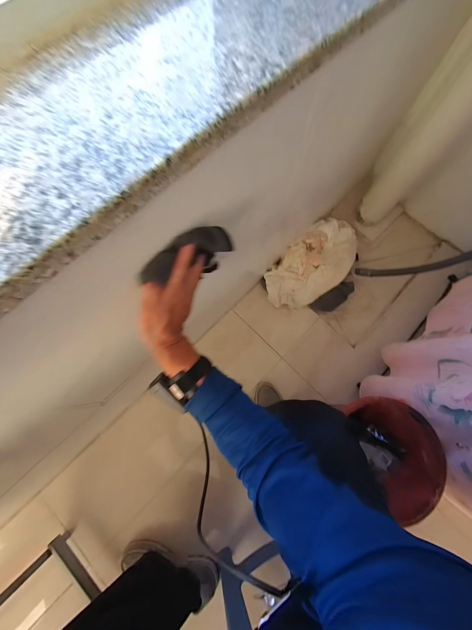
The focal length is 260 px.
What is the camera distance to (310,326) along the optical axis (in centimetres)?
91.3

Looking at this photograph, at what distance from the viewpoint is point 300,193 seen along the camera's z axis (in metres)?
0.899

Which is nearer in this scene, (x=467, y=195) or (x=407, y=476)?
(x=407, y=476)

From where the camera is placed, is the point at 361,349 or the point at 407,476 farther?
the point at 361,349

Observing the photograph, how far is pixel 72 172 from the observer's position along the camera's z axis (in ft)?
0.669

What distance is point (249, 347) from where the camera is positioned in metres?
0.914

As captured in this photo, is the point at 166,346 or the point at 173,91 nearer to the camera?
the point at 173,91

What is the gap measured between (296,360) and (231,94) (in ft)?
2.598

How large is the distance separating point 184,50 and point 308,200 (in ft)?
2.486

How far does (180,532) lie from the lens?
0.779 m

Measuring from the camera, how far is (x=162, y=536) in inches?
30.24

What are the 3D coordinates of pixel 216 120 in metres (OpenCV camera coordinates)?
(-0.017, -0.168, 0.223)

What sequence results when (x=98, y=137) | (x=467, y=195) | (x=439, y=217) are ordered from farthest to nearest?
(x=439, y=217), (x=467, y=195), (x=98, y=137)

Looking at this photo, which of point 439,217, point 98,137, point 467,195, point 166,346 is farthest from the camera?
point 439,217

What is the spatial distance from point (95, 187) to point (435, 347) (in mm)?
759

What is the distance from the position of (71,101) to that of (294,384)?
857 millimetres

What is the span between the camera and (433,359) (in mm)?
644

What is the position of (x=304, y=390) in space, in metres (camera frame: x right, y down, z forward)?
(0.233, 0.256, 0.877)

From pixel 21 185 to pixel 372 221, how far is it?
1.081 meters

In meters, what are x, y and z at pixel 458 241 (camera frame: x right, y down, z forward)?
(1.014, -0.333, 1.175)

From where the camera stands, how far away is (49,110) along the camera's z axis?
21.7 centimetres

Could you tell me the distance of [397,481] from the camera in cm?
60.2

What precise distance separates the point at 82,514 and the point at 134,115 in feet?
3.290
